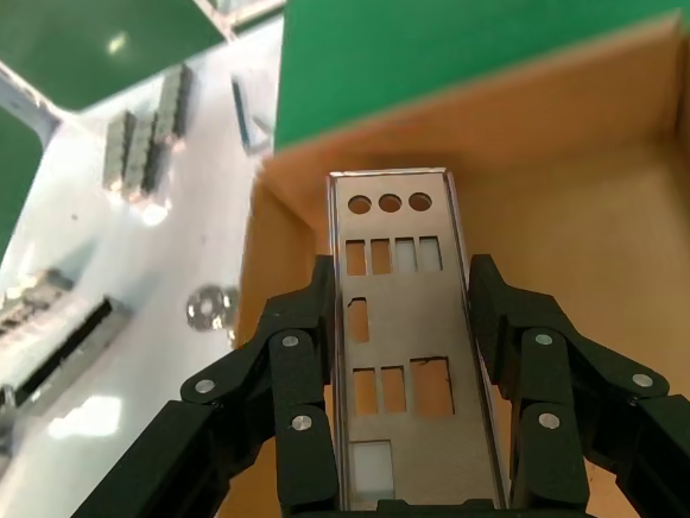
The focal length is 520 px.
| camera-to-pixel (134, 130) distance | 0.636 m |
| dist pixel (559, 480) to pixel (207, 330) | 0.391 m |
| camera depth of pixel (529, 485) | 0.081 m |
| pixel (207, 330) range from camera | 0.441 m |
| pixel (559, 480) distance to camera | 0.081 m |
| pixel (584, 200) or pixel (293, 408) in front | pixel (293, 408) |
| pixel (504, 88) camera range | 0.219 m |
